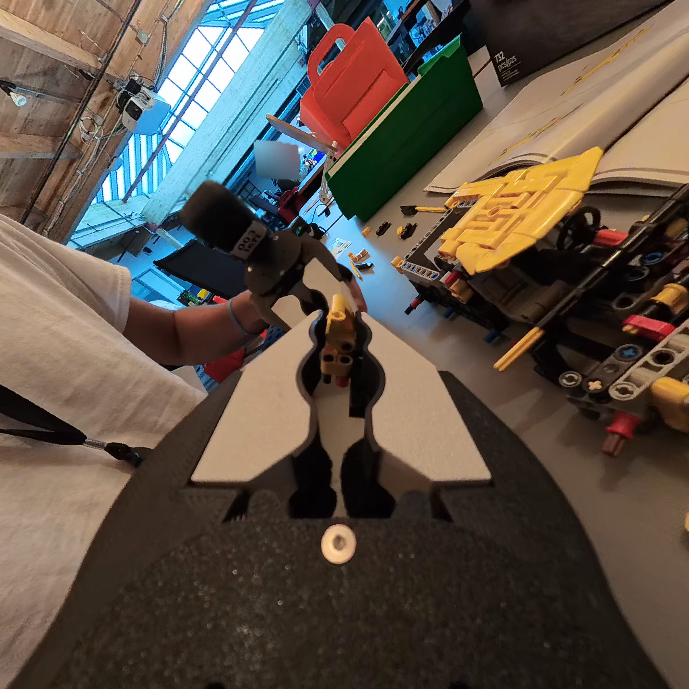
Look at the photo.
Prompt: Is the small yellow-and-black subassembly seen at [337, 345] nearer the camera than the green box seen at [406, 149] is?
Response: yes

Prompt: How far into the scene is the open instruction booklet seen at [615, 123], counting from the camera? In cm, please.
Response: 19.7 centimeters

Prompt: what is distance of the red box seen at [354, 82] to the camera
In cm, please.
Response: 87.7 centimeters

